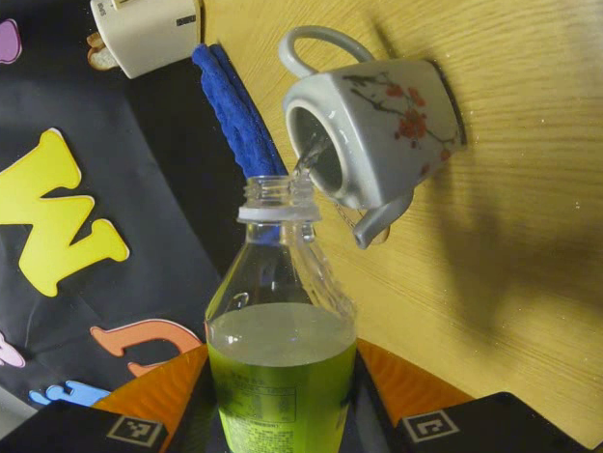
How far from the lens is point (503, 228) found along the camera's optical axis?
0.118 metres

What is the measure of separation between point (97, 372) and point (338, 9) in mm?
890

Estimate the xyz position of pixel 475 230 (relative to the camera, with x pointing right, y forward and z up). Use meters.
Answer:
(0.086, 0.136, -0.003)

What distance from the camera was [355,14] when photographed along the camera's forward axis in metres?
0.117

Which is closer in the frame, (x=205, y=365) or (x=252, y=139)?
(x=205, y=365)

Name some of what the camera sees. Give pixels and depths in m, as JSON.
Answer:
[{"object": "lidless grey ceramic teapot", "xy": [370, 129], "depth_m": 0.088}, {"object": "wooden tabletop", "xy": [531, 154], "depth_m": 0.086}]

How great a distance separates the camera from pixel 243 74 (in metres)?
0.316

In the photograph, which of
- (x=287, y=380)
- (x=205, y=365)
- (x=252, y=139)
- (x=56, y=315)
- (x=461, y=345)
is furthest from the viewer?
(x=56, y=315)

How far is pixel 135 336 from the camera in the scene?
57.6 centimetres

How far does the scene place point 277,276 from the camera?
0.342 ft

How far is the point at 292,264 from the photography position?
4.17 inches

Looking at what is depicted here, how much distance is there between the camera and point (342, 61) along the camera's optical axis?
0.150 metres

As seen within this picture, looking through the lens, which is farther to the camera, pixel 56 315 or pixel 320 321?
pixel 56 315

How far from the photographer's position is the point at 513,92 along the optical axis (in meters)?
0.078

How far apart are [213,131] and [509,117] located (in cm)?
51.8

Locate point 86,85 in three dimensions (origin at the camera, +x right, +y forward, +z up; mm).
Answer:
(-407, 427, 307)

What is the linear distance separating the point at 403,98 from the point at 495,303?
0.132 metres

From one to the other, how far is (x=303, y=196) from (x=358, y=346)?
3.17 inches
